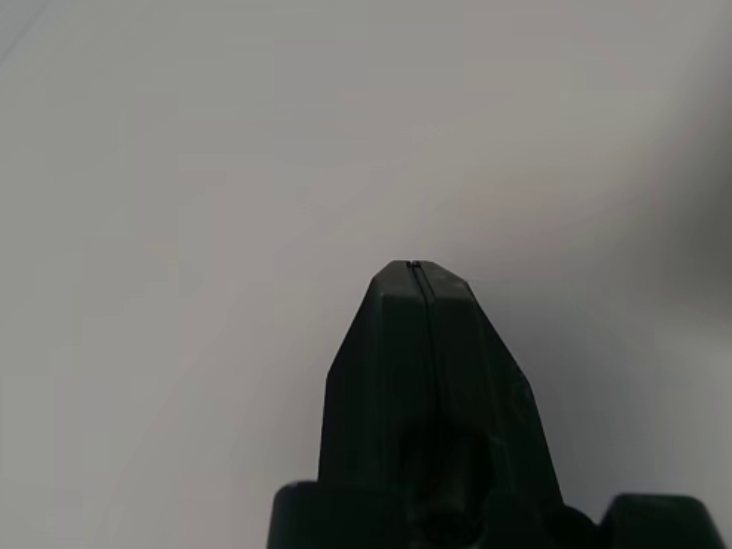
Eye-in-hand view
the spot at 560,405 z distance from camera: 0.14 meters
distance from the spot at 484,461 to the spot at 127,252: 0.18 meters
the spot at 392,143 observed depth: 0.18 meters
